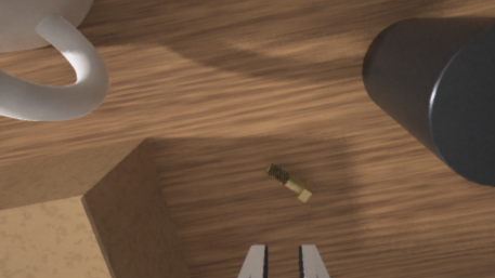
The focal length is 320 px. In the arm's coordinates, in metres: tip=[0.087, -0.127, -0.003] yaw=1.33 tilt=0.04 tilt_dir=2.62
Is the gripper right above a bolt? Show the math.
Bolt: at (291, 182)
Where the gripper would land: (281, 177)
Gap right in the image ~ 0.005 m
Gap up in the image ~ 0.001 m
Image right, in the arm's axes = (cos(yaw), sin(yaw)) = (cos(1.33), sin(1.33)) = (0.238, 0.971)
Image up, in the arm's axes = (-sin(yaw), cos(yaw)) = (-0.971, 0.238)
Move = gap right * image right + gap up * image up = 0.005 * (0.238, 0.971) + 0.001 * (-0.971, 0.238) = (0.000, 0.005) m
Target = tip + move = (0.087, -0.127) + (0.000, 0.005) = (0.087, -0.122) m
Length of the move = sqrt(0.000**2 + 0.005**2) = 0.005 m
Lined up (within 0.02 m)? 0.005 < 0.02, so yes
